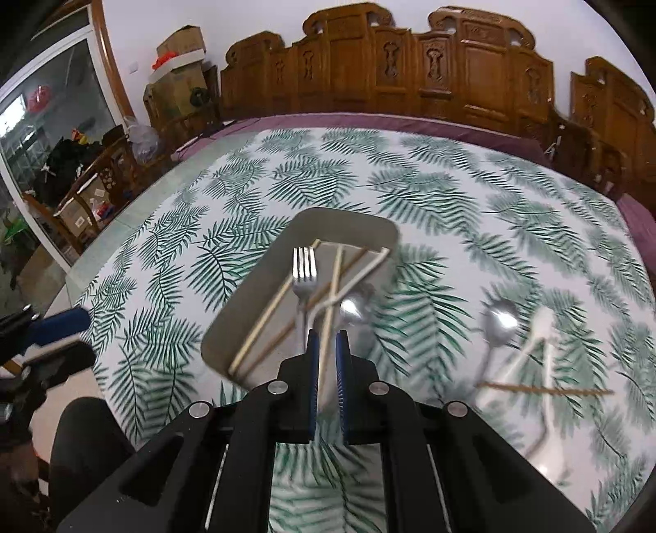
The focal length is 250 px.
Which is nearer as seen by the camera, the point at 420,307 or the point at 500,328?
the point at 500,328

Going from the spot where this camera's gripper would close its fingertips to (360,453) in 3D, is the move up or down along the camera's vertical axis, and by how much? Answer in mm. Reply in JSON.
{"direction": "down", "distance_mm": 107}

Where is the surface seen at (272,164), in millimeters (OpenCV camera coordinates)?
(-126, -261, 537)

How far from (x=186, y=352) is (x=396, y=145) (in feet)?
1.85

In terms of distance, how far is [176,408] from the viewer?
20.8 centimetres

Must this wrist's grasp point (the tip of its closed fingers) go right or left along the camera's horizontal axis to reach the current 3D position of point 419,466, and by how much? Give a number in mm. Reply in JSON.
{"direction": "right", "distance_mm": 22}

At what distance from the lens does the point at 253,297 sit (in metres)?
0.25

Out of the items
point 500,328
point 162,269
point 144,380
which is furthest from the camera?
point 162,269

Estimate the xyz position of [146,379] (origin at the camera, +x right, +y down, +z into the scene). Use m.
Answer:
(-0.222, 0.126, 0.234)

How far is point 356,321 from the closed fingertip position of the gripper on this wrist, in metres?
0.12

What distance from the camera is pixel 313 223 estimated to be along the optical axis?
0.30m

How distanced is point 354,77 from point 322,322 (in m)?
1.34

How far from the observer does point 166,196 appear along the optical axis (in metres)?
0.57

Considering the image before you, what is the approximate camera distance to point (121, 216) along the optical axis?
0.59m

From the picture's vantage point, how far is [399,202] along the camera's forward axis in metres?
0.36

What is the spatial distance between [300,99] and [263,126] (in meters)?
0.29

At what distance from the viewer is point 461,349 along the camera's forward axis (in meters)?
0.21

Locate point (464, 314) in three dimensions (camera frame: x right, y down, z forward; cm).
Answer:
(14.1, 3.9, 23.0)

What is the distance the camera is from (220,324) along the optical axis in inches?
8.39

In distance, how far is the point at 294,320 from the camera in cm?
25.9

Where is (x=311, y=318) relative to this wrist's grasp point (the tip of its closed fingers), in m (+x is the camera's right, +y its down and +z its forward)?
(-0.016, 0.006, 0.127)

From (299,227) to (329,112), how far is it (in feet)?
4.12

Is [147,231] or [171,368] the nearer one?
[171,368]

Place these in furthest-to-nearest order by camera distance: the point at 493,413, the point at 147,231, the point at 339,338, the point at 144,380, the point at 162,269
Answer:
1. the point at 147,231
2. the point at 162,269
3. the point at 144,380
4. the point at 493,413
5. the point at 339,338

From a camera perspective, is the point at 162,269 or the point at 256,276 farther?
the point at 162,269

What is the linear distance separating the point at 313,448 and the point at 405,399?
149mm

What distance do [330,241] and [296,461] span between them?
0.25 metres
